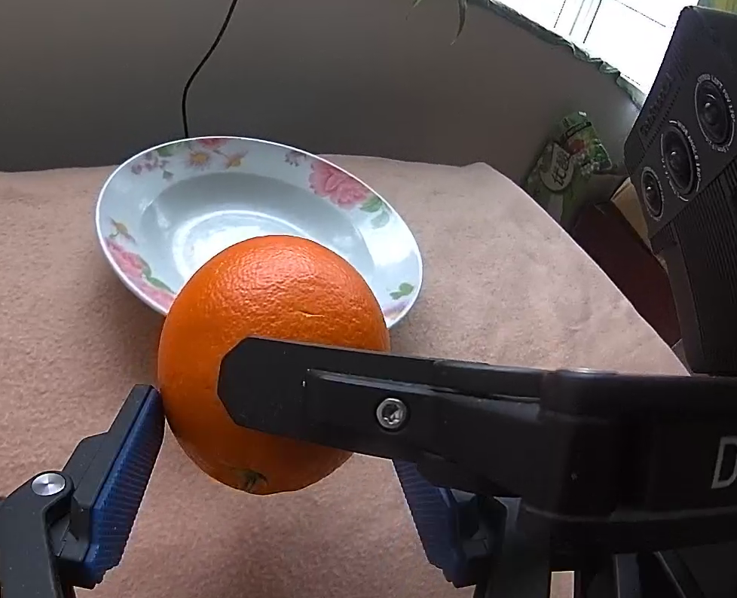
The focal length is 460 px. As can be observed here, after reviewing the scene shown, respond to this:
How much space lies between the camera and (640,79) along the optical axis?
1594 mm

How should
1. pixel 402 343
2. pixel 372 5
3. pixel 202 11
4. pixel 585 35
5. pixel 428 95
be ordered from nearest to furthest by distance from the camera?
pixel 402 343, pixel 202 11, pixel 372 5, pixel 428 95, pixel 585 35

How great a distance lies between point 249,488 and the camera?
10.6 centimetres

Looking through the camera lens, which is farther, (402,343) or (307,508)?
(402,343)

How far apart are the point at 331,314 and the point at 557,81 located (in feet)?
2.63

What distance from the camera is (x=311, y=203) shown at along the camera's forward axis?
0.30m

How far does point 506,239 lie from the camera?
1.323 feet

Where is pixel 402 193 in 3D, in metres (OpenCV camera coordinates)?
(0.030, -0.088, 0.388)

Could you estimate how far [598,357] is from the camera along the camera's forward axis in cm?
32.5

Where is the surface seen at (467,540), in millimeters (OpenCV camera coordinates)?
(19, 42, 74)

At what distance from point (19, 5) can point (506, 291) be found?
0.46 m

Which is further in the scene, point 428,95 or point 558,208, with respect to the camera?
point 558,208

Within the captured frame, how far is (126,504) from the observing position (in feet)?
0.25

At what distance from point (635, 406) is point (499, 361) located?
0.24 metres

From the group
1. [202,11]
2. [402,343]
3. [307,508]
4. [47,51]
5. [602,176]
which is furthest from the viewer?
[602,176]

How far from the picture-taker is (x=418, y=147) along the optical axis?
64.6 centimetres

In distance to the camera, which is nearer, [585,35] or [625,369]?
[625,369]

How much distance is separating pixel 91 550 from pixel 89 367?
13.6cm

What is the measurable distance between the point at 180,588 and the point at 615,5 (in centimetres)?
232.2

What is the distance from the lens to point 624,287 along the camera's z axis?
0.79 meters

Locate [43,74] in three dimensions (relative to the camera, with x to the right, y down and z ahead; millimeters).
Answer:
(-276, -199, 297)

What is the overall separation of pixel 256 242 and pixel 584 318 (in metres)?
0.32

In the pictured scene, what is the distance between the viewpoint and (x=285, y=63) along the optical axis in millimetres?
437
